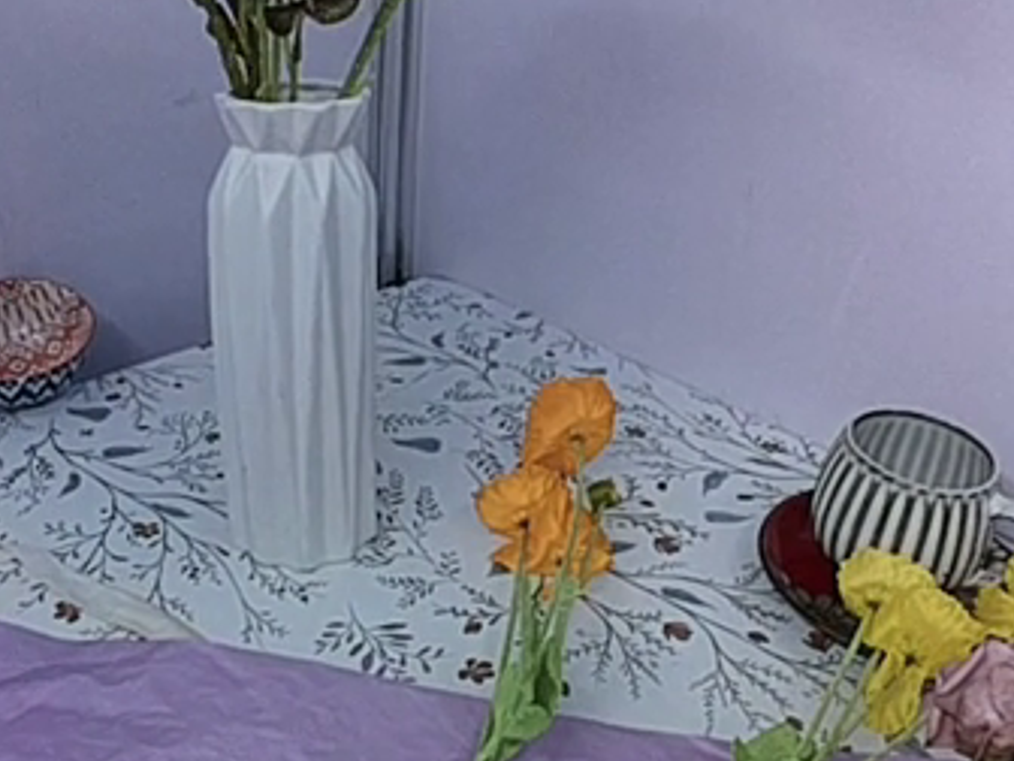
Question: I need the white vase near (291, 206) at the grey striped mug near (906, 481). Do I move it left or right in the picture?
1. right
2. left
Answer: 1

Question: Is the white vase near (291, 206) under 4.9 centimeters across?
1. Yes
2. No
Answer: 2

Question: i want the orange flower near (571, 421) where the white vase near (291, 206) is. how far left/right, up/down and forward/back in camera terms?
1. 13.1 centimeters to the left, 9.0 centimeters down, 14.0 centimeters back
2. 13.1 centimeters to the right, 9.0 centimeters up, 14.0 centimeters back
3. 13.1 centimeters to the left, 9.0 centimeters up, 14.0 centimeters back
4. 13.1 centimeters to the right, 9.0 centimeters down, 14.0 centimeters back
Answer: 3

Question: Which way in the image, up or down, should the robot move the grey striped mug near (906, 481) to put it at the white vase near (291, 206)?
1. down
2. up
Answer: 2

